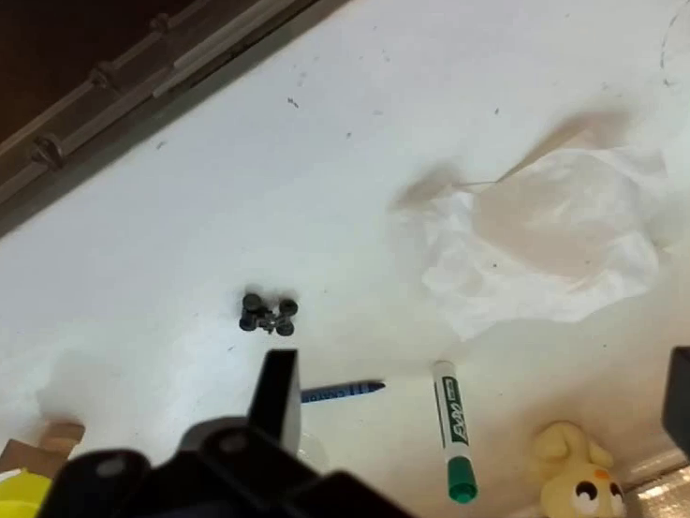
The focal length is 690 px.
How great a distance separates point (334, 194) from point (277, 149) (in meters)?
0.05

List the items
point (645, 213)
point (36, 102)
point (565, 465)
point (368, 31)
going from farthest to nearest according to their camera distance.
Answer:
point (36, 102) → point (565, 465) → point (645, 213) → point (368, 31)

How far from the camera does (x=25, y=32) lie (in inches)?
48.80

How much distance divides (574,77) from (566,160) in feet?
0.16

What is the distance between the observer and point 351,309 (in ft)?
1.60

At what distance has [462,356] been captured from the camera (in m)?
0.51

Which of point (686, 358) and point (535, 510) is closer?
point (686, 358)

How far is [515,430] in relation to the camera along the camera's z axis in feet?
1.82

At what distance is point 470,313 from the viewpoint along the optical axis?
0.44m

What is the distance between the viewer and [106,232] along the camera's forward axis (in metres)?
0.45

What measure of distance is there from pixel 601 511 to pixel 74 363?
1.286 ft

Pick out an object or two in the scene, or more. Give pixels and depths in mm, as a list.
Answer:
- dark blue wrapped crayon (344, 392): 522 mm
- glossy white worktop (148, 247): 456 mm
- crumpled thin white sheet (550, 239): 413 mm
- upright green-and-white cylindrical marker (454, 430): 452 mm

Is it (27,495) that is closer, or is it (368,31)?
(368,31)

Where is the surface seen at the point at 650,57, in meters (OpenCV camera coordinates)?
(0.174, -0.114, 0.390)

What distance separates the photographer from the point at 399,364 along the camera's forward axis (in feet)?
1.69

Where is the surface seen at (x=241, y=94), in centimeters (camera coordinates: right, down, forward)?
(-6.0, -9.5, 40.0)

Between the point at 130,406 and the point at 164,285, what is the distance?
0.407ft

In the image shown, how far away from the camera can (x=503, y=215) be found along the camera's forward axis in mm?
421
